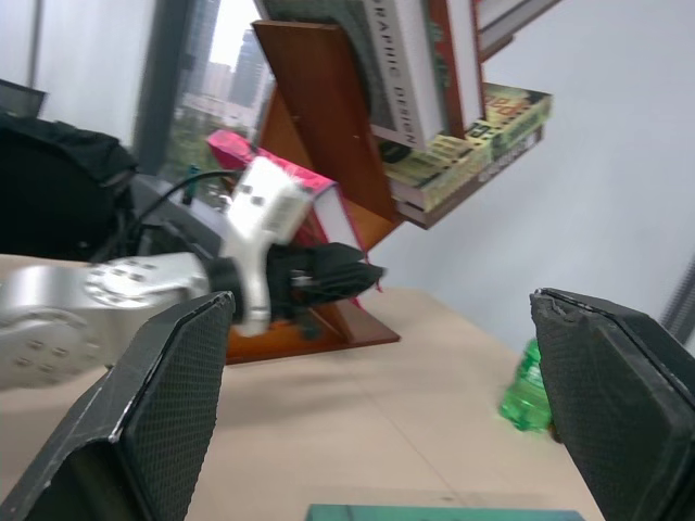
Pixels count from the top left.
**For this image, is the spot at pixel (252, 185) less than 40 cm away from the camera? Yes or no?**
Yes

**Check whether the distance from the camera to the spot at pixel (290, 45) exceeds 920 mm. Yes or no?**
No

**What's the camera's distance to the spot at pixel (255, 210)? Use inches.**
It's roughly 11.4 in from the lens.

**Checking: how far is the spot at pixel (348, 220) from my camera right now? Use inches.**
About 17.0 in from the camera.

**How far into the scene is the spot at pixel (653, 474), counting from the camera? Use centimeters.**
Looks like 6.0 cm.

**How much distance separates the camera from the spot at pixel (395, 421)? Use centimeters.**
46.6 cm or so.

